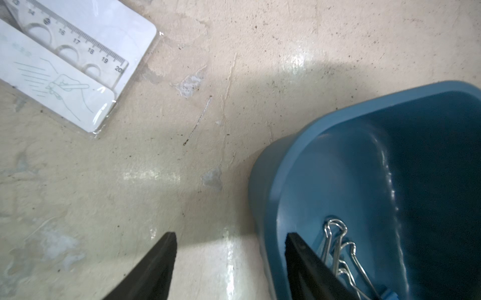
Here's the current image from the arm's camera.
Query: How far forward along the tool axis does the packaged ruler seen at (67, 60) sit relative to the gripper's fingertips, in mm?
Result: Estimated 52 millimetres.
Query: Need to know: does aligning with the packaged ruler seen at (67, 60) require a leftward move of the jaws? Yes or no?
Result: yes
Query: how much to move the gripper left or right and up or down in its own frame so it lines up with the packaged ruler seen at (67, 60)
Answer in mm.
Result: Go 103 millimetres left and 86 millimetres up.
